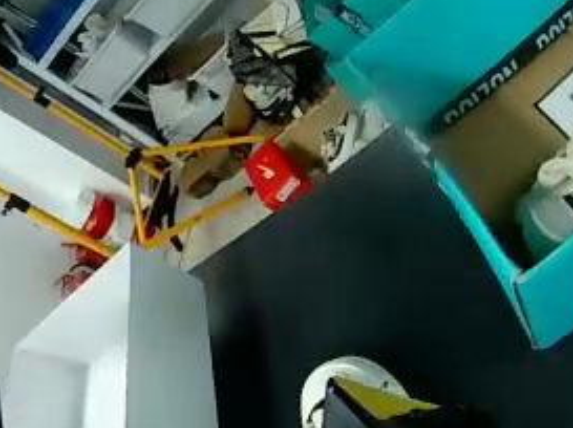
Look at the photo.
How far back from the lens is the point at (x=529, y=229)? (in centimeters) 33.4 cm or so.
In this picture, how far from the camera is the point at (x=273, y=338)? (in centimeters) About 51.9 cm.
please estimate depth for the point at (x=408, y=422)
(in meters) 0.084 m.
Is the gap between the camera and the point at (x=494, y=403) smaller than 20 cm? No.
